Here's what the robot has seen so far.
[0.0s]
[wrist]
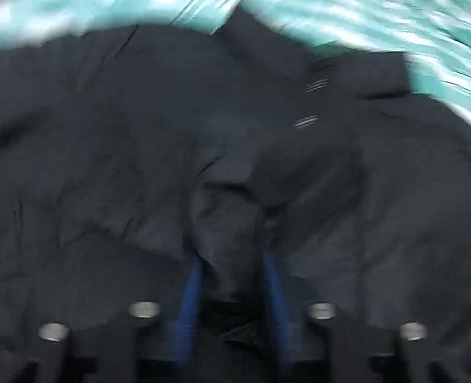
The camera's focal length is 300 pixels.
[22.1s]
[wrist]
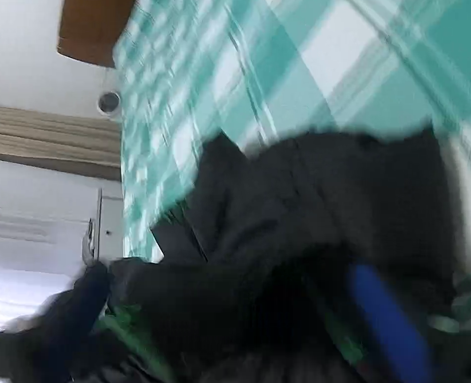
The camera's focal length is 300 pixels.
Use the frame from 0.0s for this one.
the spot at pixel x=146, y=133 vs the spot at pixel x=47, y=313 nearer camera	spot at pixel x=47, y=313
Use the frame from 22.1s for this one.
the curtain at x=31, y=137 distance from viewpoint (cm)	203.0
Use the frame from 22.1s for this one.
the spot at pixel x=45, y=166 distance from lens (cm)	215.5
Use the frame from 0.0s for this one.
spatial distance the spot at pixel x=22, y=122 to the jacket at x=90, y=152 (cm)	7.6
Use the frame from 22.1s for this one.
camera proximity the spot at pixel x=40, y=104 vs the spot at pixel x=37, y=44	spot at pixel x=37, y=44
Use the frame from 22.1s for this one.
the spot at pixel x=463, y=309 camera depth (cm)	11.9
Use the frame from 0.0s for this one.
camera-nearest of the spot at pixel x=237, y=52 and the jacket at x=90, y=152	jacket at x=90, y=152
